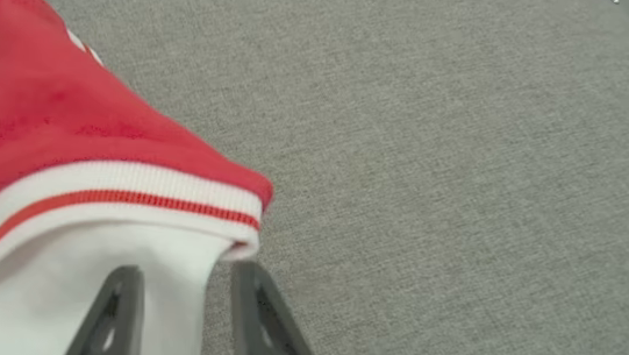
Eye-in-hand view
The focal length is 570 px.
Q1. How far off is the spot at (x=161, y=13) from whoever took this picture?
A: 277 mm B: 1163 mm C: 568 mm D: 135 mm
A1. A

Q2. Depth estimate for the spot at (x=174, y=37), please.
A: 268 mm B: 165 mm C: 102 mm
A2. A

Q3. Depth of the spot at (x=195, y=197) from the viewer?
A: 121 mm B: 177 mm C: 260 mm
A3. A

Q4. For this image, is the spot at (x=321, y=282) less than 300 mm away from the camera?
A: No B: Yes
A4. B

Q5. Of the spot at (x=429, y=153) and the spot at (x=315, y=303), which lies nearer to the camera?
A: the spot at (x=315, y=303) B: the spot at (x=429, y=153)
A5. A

